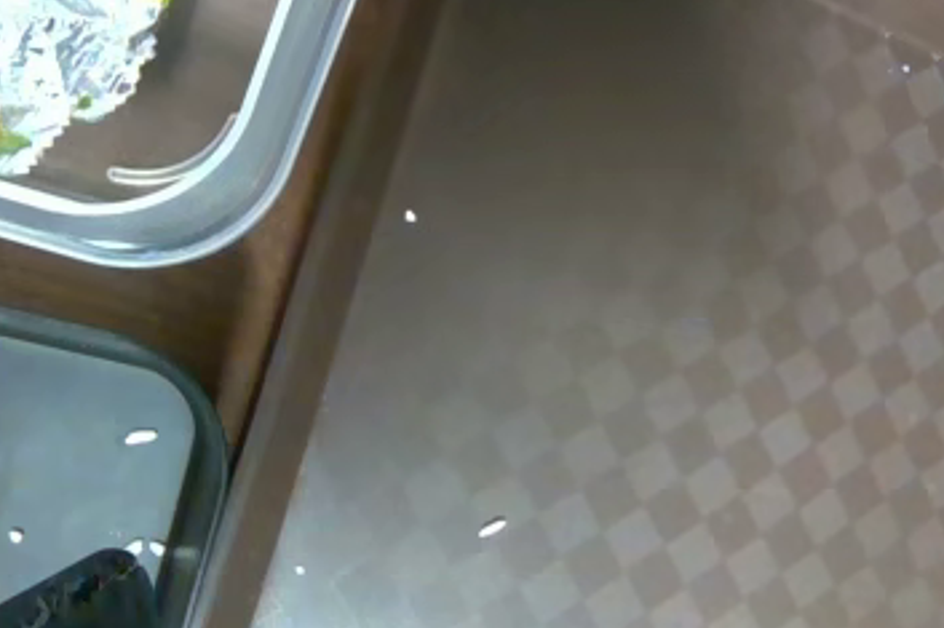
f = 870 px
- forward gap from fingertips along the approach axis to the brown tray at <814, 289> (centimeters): 14.2
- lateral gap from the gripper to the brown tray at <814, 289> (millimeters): 73 right
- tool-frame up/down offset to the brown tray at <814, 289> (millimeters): 33 down
